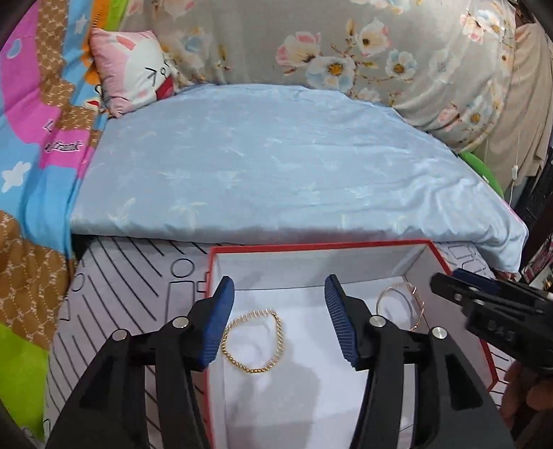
1. Is the distance from the camera to point x=369, y=75 smaller than the distance from the camera to point x=463, y=237?
Nope
2. Is the distance from the camera to point x=121, y=191 smaller than the distance from the camera to point x=209, y=95?
Yep
3. Is the distance from the camera to point x=157, y=72 smaller than the distance from the camera to point x=197, y=211?
Nope
4. Determine whether point x=345, y=314 is positioned at a distance of less than 6.4 inches from the camera.
Yep
5. Point x=197, y=211 to point x=369, y=75, how far?
About 38.2 inches
